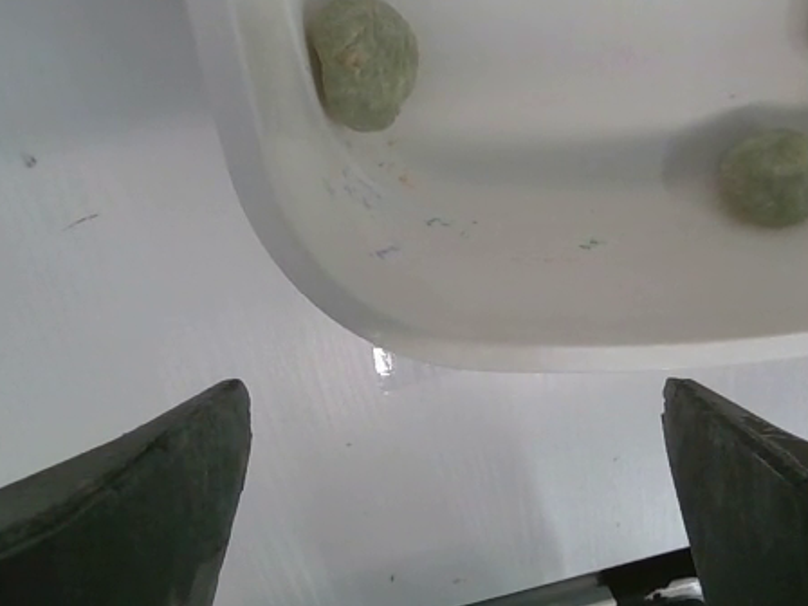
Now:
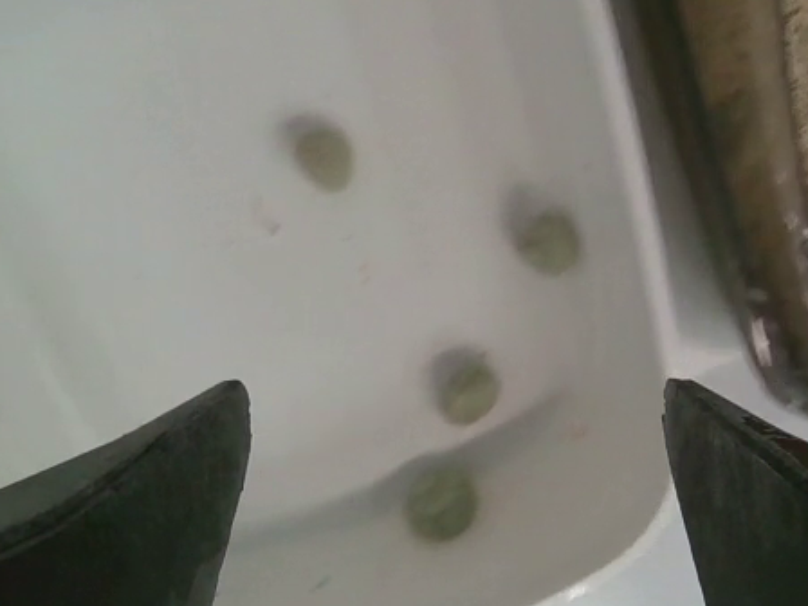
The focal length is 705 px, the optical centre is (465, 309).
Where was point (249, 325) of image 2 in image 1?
out of view
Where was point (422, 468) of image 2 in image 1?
[751, 125]
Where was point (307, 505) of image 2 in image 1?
[581, 132]
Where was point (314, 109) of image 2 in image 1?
out of view
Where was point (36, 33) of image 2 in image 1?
out of view
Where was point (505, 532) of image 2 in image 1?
out of view
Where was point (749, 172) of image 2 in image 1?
out of view
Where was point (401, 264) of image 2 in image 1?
out of view
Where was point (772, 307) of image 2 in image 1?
out of view
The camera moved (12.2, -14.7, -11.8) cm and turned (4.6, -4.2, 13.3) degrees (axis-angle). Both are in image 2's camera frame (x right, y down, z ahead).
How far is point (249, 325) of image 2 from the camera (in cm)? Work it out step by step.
Same point in image 1: out of view, so can't triangulate
Depth ≈ 32.2 cm
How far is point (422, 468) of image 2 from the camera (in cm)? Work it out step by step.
Same point in image 1: (751, 125)
Lens distortion: small
Corrected for the turn = (751, 125) rotated by (-4.6, 4.2, -13.3) degrees = (761, 112)
Disparity in y = 112 − 468 = -356 px
Pixels from centre = 112 − 309 = -197 px
Depth = (focal length × move down − pixels from centre × move ahead) / disparity = (705 × (-14.7) − (-197) × (-11.8)) / (-356) = (-10363.5 − 2324.6) / (-356) = -12688.1 / (-356) = 35.6 cm
